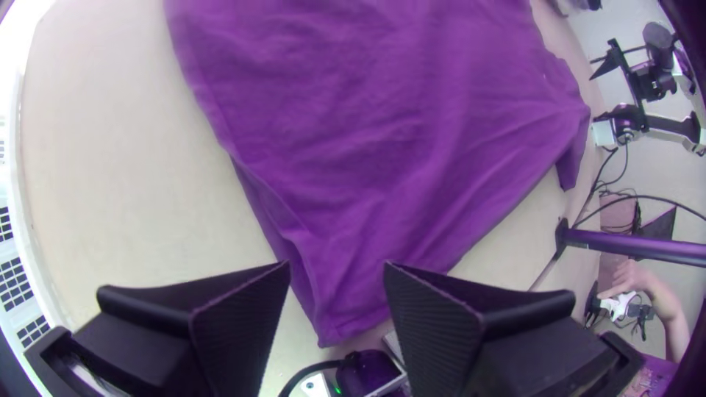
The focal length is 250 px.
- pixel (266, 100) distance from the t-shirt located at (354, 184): 9 centimeters
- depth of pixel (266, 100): 17 centimeters
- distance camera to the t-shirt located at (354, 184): 18 centimeters
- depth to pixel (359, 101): 18 centimeters
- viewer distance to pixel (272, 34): 16 centimeters
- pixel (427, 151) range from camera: 19 centimeters
